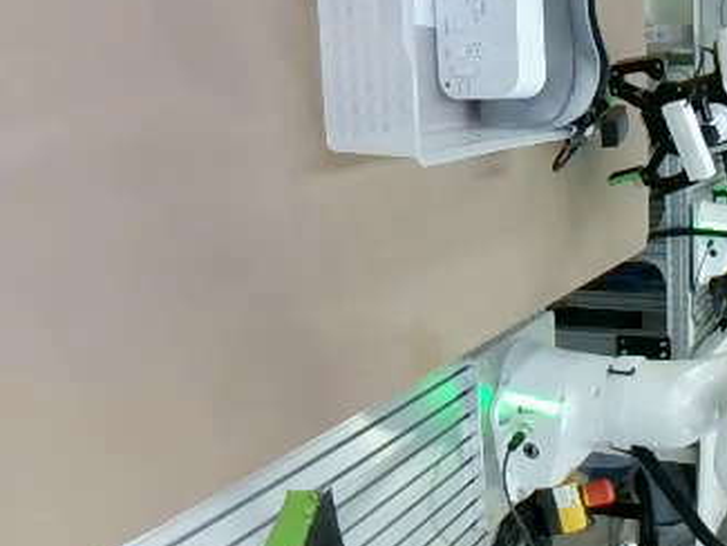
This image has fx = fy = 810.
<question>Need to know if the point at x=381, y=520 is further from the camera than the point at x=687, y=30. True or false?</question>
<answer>false</answer>
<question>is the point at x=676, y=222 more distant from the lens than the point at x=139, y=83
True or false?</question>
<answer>true</answer>
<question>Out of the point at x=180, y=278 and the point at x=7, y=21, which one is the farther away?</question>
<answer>the point at x=180, y=278</answer>
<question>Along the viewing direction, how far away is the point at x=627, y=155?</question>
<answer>981 mm</answer>
